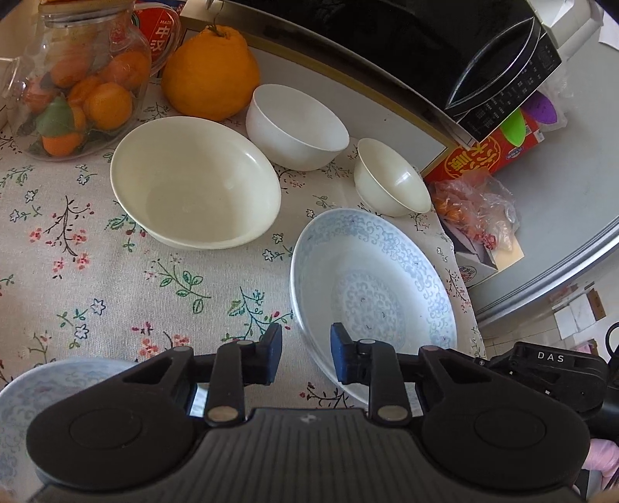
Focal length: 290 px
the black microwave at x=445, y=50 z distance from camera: 0.265 m
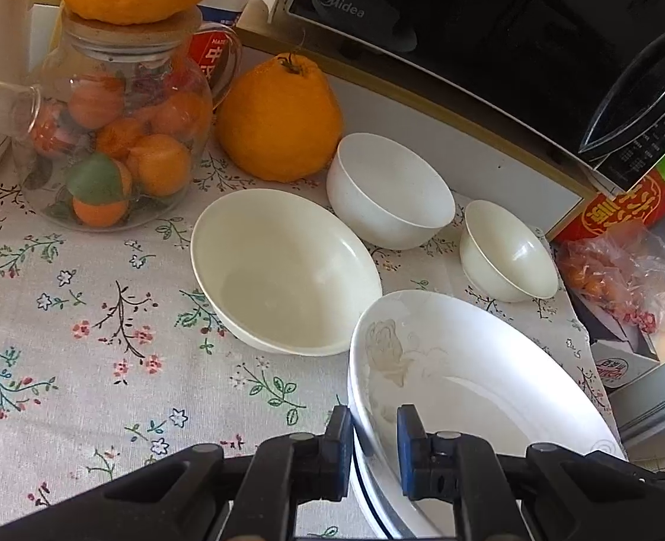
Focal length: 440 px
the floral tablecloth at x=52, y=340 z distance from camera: 0.196 m
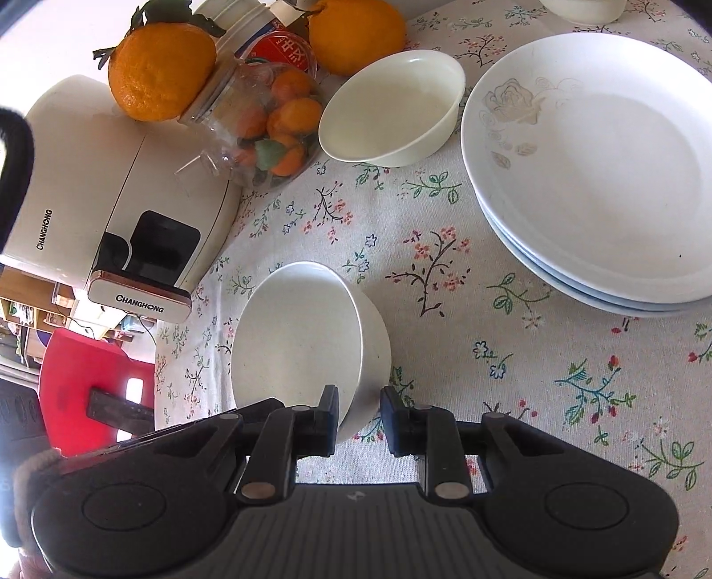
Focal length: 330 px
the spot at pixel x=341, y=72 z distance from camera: 0.269 m
